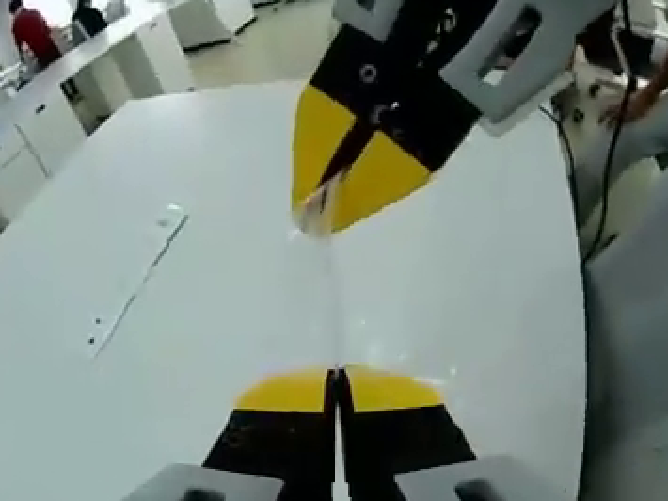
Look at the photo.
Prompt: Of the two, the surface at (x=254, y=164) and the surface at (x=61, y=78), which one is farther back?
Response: The surface at (x=61, y=78).

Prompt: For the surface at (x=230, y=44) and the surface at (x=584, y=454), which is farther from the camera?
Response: The surface at (x=230, y=44).

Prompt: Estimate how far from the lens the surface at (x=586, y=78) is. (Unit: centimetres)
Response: 176.7 cm.

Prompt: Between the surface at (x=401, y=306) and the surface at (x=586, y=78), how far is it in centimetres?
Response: 214.5 cm.

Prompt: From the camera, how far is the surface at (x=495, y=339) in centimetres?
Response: 37.1 cm.

